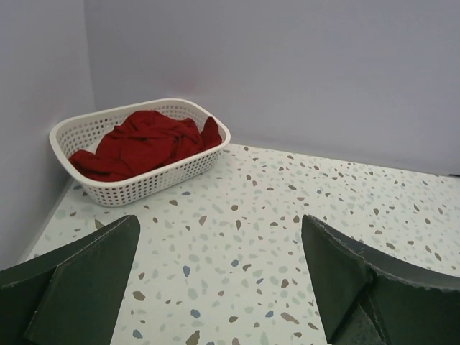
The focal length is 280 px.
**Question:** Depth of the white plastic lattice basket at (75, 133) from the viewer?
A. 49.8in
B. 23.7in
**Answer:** B.

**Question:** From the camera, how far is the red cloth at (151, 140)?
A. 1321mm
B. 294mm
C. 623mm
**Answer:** C.

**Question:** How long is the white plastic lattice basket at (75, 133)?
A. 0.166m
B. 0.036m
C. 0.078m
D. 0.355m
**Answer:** D.

